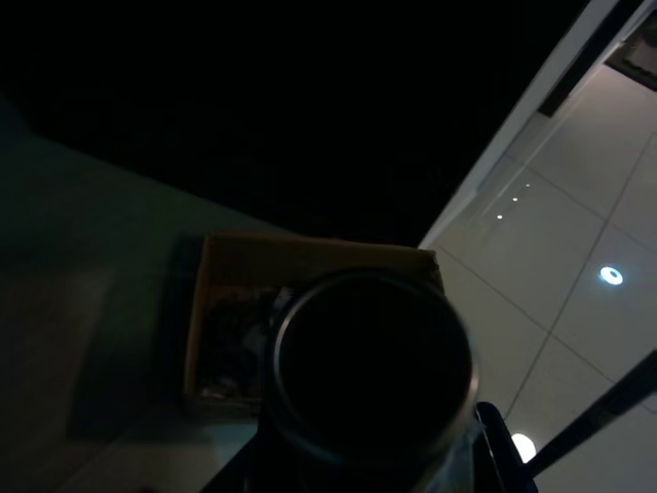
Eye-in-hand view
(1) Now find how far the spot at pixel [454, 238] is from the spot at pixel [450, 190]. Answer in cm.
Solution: ~37.7 cm.
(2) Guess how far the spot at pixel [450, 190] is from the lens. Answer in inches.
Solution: ~26.8 in.
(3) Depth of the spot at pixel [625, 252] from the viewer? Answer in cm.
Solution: ~115.3 cm.
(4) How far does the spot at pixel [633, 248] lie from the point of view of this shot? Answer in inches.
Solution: ~46.2 in.
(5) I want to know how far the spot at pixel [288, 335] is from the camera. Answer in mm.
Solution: ~71 mm.
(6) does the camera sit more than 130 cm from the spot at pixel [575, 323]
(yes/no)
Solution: No.
